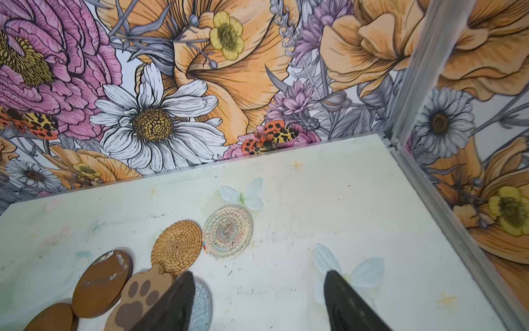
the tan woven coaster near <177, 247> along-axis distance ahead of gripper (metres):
0.207
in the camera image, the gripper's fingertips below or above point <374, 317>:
above
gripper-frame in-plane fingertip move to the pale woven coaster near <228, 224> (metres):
0.066 to the left / 0.170 down
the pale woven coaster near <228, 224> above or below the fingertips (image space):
above
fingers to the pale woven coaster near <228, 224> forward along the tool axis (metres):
0.233
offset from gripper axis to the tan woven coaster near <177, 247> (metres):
0.168 to the left / 0.203 down
